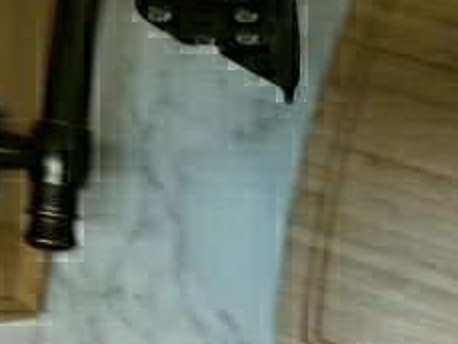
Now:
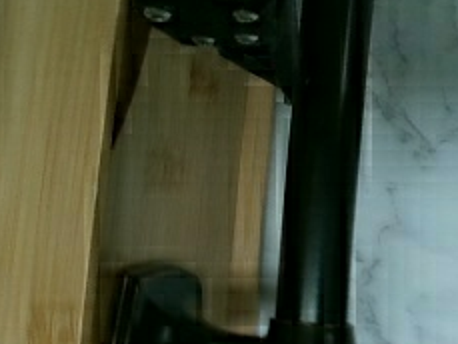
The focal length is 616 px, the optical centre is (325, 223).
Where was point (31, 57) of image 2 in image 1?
out of view
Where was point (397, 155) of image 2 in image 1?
[169, 51]
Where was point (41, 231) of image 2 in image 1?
out of view
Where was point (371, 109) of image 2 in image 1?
hidden
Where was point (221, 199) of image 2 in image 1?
[24, 63]
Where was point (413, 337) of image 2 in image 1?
[171, 179]
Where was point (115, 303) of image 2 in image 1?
out of view
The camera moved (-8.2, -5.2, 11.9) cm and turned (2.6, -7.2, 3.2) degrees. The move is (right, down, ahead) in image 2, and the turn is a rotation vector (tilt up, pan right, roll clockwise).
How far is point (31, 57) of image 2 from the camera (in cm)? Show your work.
In image 1: out of view, so can't triangulate
Estimated depth ≈ 15.2 cm
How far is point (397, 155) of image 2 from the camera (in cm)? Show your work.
In image 1: (169, 51)
Lens distortion: small
Corrected for the turn = (169, 51) rotated by (-2.6, 7.2, -3.2) degrees = (242, 91)
Shift in x = 242 − 397 = -155 px
Pixels from centre = 242 − 325 = -83 px
Depth = (focal length × move right − pixels from centre × move ahead) / shift = (616 × (-8.2) − (-83) × 11.9) / (-155) = (-5051.2 − (-987.7)) / (-155) = -4063.5 / (-155) = 26.2 cm
